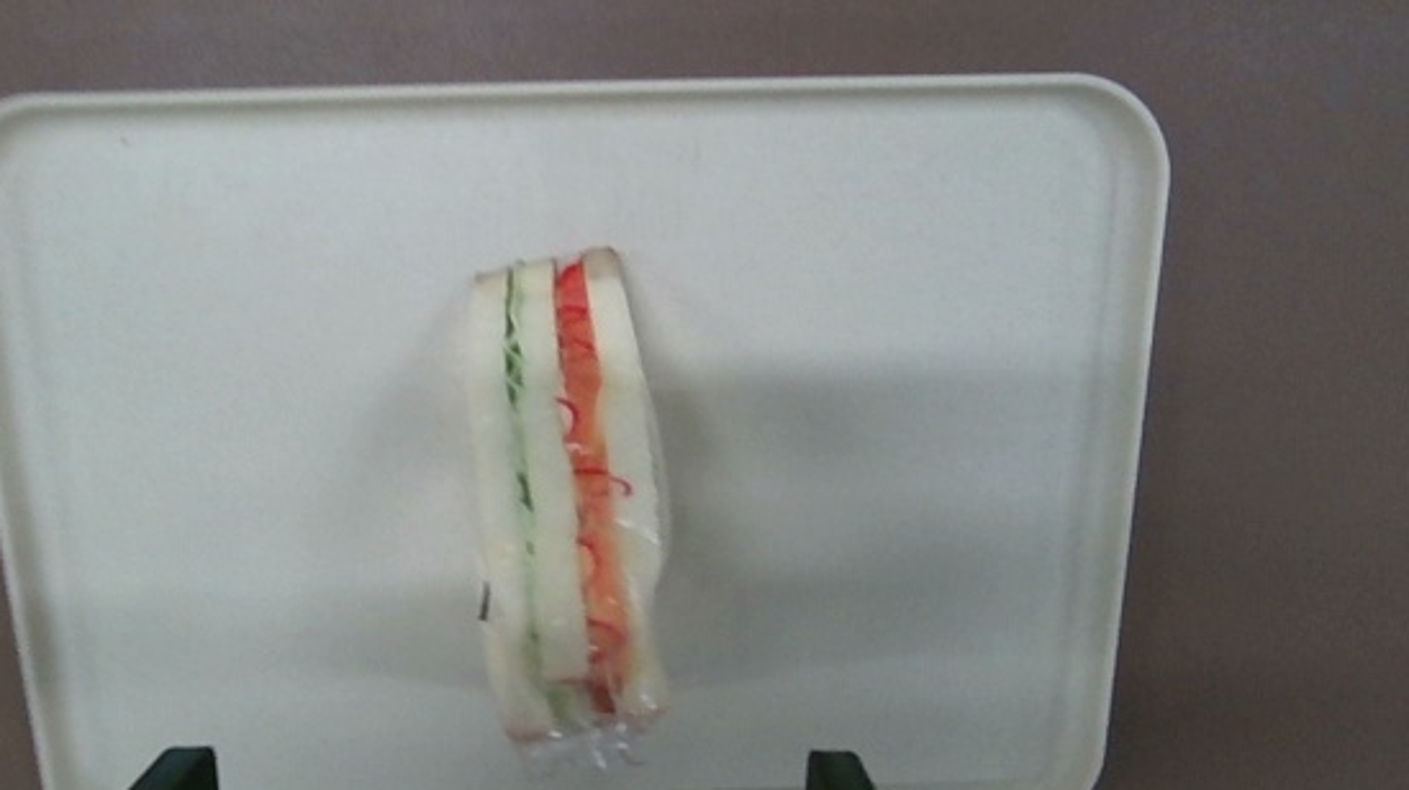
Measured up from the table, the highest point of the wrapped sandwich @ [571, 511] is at 10.5 centimeters.
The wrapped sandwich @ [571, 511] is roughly 5.0 centimeters across.
